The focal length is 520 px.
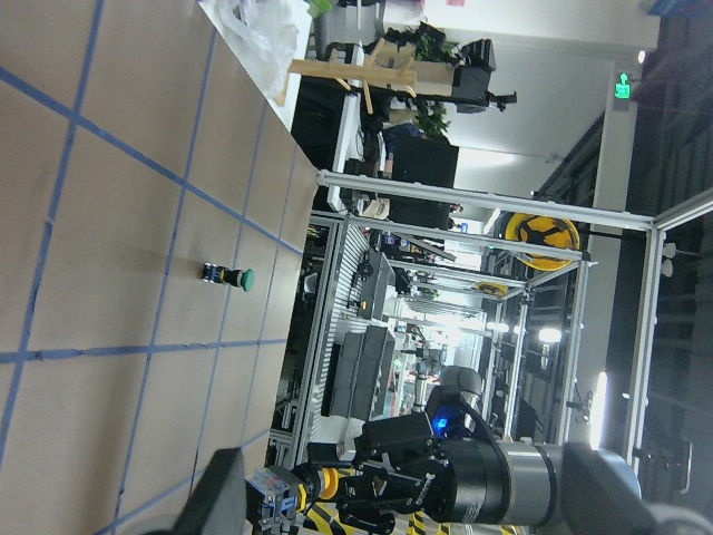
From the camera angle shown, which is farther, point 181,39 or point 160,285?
point 160,285

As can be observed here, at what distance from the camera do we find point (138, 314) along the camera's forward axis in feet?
2.277

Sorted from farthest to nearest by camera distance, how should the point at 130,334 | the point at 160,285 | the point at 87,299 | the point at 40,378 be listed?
the point at 160,285 → the point at 130,334 → the point at 87,299 → the point at 40,378

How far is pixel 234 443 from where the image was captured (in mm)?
1158

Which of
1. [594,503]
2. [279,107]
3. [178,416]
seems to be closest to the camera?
[594,503]

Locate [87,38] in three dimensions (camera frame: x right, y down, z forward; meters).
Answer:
(-0.274, -0.233, 0.518)

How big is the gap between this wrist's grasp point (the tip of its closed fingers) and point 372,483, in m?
0.344

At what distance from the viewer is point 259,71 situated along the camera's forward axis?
98.4 cm

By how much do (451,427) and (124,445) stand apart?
46.2 centimetres

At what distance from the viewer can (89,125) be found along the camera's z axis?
54.1 cm

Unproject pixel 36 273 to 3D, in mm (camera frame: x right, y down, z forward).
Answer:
(-316, 4, 504)

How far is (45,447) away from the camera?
0.555 meters

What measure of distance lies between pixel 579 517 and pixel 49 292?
54.2 cm

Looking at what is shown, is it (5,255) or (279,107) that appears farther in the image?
(279,107)

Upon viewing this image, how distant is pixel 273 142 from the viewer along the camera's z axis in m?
1.088

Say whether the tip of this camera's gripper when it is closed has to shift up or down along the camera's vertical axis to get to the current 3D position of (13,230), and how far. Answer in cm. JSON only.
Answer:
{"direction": "up", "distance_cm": 9.3}

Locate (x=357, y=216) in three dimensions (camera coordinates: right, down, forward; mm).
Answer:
(-10, -220, 2148)

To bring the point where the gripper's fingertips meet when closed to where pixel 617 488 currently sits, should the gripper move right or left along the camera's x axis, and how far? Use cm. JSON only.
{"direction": "right", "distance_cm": 4.6}

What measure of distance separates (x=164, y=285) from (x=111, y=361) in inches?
5.36

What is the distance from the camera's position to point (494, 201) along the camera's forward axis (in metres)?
1.402

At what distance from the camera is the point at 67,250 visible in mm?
540

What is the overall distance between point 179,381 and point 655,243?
3.890ft

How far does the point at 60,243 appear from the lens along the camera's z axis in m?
0.530

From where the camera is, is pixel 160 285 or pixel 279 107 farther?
pixel 279 107

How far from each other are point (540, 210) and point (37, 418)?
1219mm

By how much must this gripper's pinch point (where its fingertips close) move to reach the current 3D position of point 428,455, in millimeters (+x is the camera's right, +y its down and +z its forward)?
(50, 111, 308)

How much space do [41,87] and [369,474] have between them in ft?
1.523
